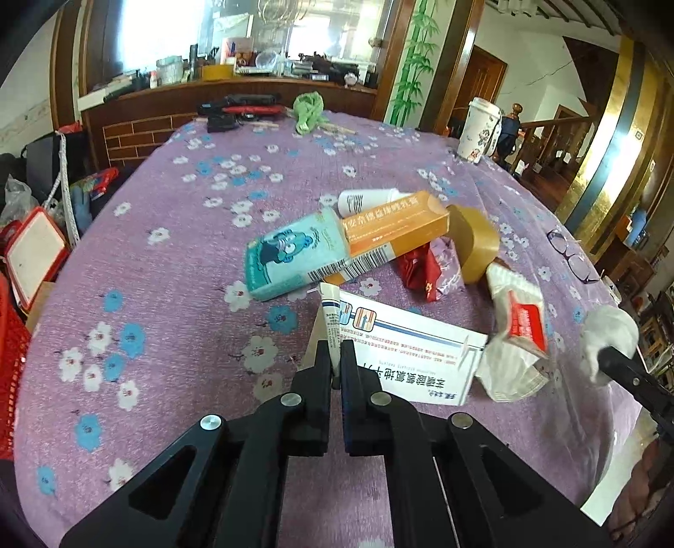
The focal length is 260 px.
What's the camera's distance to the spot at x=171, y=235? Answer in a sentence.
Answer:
The spot at x=171, y=235 sits 20.9cm from the camera.
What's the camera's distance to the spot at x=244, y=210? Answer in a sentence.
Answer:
The spot at x=244, y=210 sits 24.8cm from the camera.
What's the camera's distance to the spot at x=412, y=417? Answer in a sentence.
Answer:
The spot at x=412, y=417 sits 6.7cm from the camera.
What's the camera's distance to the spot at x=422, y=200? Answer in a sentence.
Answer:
The spot at x=422, y=200 sits 19.0cm from the camera.
